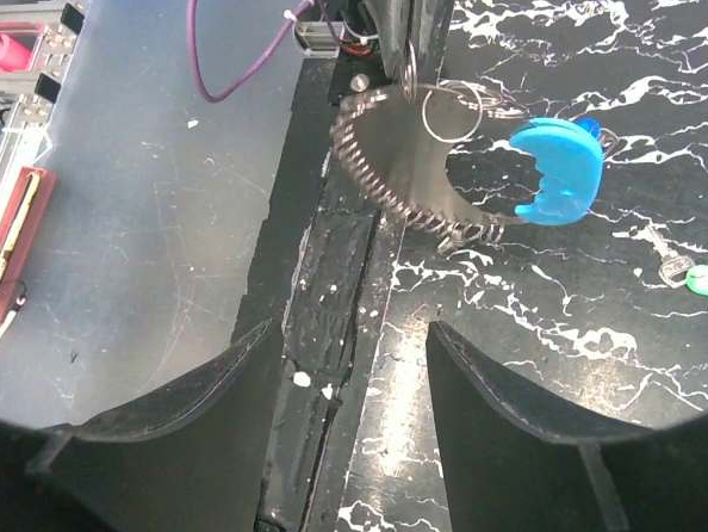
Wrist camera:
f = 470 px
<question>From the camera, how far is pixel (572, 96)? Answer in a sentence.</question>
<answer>The distance between the lens and pixel (572, 96) is 41.3 centimetres.</answer>
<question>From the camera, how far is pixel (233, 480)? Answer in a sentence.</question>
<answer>The distance between the lens and pixel (233, 480) is 9.4 centimetres.</answer>
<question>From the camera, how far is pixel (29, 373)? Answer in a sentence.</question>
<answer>The distance between the lens and pixel (29, 373) is 55.6 centimetres.</answer>
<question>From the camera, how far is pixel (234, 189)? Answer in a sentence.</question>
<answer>The distance between the lens and pixel (234, 189) is 51.3 centimetres.</answer>
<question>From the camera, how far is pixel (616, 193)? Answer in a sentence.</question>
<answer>The distance between the lens and pixel (616, 193) is 38.3 centimetres.</answer>
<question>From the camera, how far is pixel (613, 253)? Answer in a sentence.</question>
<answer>The distance between the lens and pixel (613, 253) is 37.4 centimetres.</answer>
